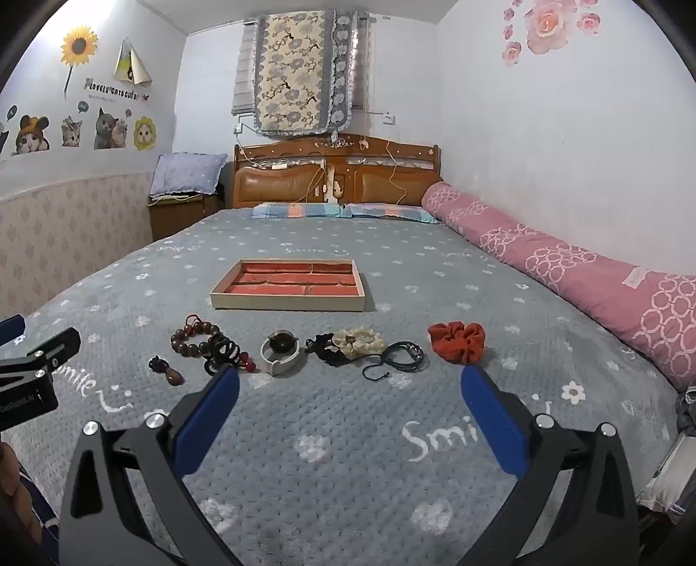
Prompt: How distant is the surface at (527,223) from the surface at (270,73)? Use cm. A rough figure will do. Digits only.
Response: 227

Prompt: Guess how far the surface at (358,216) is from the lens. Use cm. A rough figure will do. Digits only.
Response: 179

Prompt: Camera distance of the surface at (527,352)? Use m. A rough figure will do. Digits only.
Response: 0.40

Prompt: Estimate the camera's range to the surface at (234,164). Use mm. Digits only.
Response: 2043

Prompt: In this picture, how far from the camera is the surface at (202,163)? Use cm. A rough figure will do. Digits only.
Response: 183

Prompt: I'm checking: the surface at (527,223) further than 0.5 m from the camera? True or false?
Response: True.

